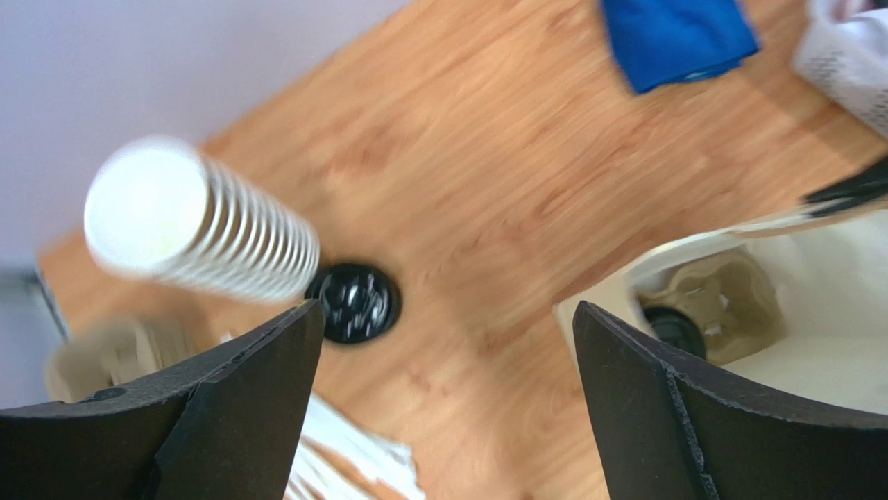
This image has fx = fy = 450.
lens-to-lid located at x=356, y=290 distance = 46.1 cm
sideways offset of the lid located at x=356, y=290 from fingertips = 9.7 cm left
